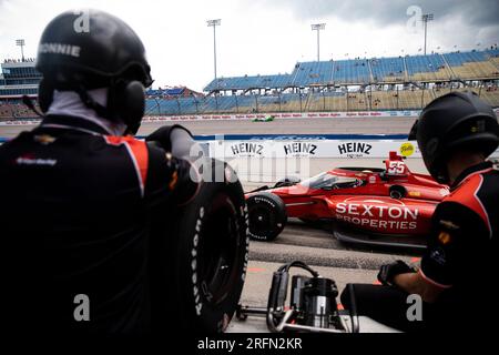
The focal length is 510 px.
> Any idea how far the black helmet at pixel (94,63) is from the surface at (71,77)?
It comes to 0.08 metres.
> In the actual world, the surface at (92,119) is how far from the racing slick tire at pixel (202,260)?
My estimate is 0.63 metres.
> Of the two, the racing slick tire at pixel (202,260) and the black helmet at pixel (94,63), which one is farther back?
The more distant is the racing slick tire.
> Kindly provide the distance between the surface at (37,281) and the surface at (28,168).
Straight line: 0.31 metres.
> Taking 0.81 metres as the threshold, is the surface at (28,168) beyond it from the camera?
yes
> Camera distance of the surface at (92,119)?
That's 1.49 metres.
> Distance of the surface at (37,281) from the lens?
1.40 metres or so.
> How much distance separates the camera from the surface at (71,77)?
1.48 metres.
